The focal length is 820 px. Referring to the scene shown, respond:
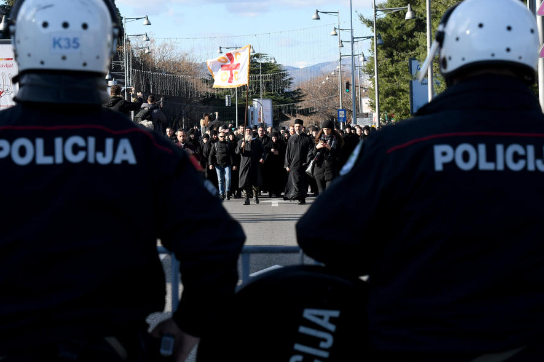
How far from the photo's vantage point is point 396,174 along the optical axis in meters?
2.14

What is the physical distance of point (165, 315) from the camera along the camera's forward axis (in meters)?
6.14

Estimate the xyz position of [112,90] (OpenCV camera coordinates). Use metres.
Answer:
(-2.19, -1.25, 11.18)

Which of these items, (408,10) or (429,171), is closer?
(429,171)

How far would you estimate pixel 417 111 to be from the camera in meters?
2.29

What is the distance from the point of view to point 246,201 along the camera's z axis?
61.9 feet

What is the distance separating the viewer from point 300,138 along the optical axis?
60.0ft

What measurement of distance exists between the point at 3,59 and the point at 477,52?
12.6m

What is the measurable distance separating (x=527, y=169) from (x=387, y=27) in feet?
180

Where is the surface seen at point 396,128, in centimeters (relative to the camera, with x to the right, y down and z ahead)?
(34, -14, 221)

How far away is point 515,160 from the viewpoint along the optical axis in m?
2.14

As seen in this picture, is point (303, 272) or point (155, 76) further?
point (155, 76)

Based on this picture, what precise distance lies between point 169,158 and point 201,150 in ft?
61.4

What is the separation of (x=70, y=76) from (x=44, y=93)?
0.09m

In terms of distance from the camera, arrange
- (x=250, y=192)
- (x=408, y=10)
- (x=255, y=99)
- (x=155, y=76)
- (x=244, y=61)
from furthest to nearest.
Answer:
(x=155, y=76) > (x=255, y=99) > (x=408, y=10) > (x=244, y=61) > (x=250, y=192)

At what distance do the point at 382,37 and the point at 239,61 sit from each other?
3116 cm

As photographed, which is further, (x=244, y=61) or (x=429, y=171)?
(x=244, y=61)

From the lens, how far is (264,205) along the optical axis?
61.6ft

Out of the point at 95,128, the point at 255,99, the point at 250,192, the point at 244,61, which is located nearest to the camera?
the point at 95,128

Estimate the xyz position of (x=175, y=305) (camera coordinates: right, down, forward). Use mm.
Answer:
(-527, 679, 4470)

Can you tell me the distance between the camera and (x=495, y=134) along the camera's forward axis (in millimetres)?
2158

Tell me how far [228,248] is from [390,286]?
0.45 metres
